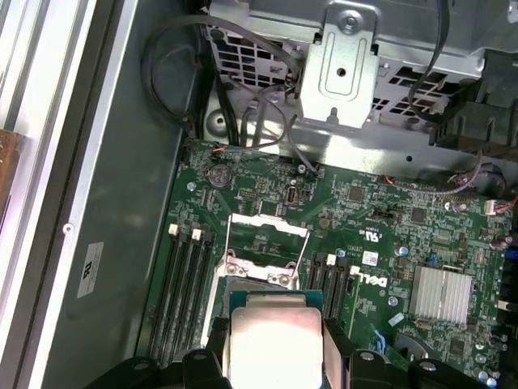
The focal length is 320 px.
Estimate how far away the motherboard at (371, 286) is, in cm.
28.1
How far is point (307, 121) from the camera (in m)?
0.219
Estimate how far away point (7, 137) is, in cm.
30.7
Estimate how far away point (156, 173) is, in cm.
25.1
